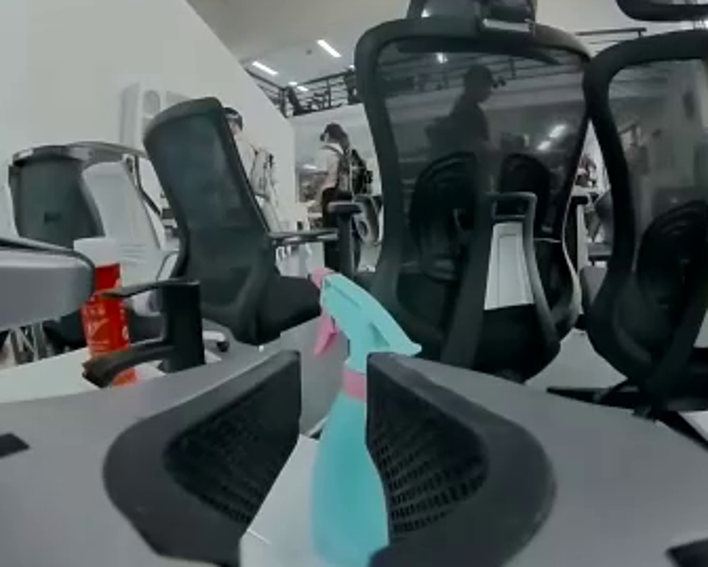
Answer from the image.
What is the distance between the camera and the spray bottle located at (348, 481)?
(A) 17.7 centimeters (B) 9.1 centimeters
(A)
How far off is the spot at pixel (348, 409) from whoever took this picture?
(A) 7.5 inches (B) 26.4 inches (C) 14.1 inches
(A)
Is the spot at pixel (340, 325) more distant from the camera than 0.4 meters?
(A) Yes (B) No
(B)
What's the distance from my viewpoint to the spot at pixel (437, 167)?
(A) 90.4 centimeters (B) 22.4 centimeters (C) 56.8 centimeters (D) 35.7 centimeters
(C)
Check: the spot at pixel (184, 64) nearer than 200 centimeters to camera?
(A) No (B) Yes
(A)
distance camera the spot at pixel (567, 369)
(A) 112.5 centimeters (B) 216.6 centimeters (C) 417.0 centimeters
(A)
